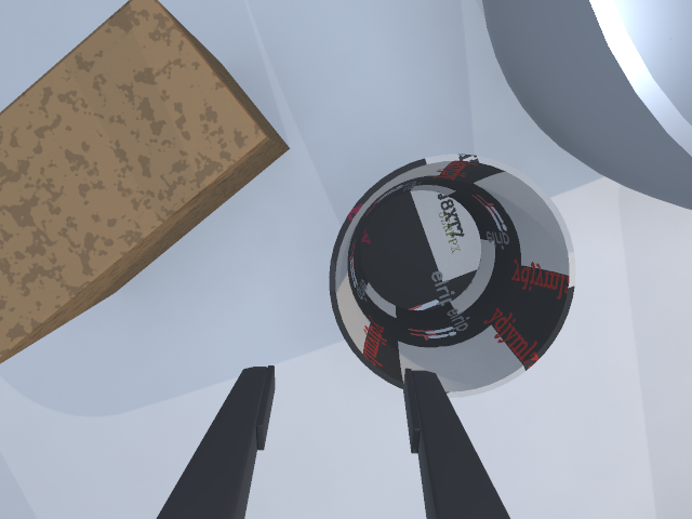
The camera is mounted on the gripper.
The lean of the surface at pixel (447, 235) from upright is 90°.
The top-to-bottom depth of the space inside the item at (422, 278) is 2 in.
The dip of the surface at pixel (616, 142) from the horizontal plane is 88°.
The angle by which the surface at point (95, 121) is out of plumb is 90°.
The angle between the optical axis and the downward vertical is 10°.
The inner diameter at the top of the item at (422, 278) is 3 in.
